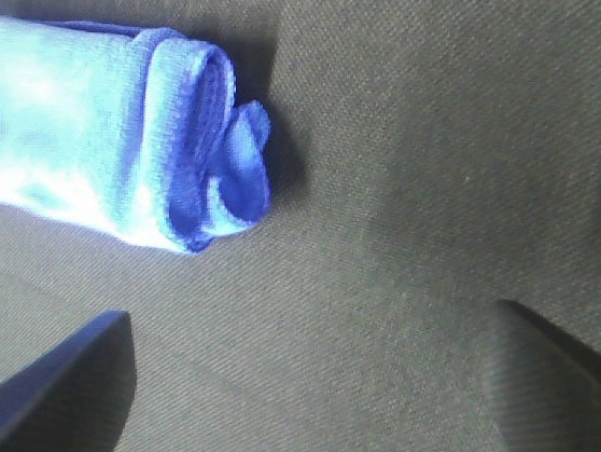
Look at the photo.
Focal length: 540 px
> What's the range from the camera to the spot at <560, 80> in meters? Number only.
0.151
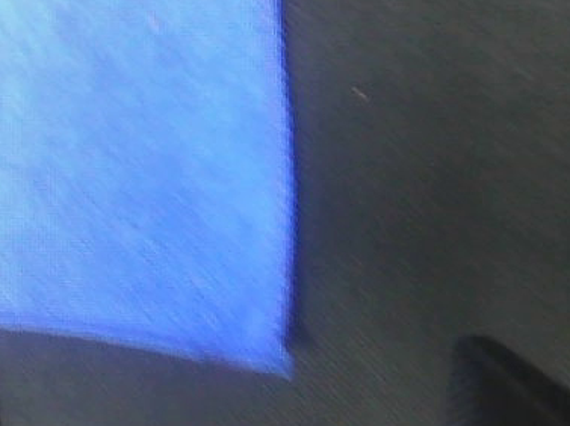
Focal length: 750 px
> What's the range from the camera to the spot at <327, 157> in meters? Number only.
0.196
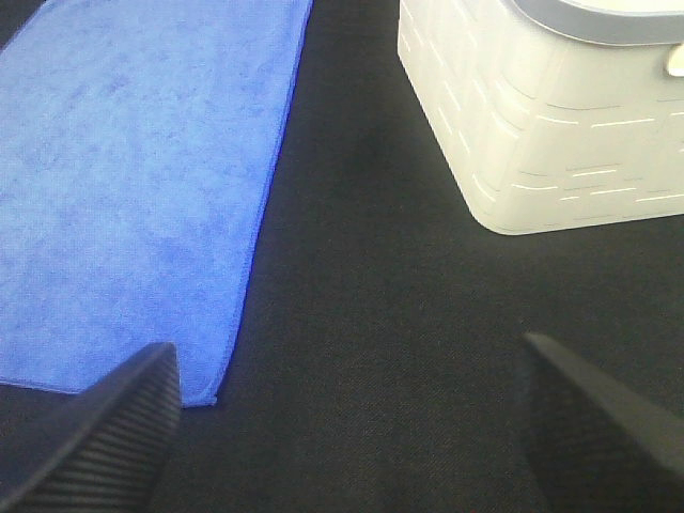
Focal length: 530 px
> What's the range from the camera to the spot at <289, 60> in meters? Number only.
0.595
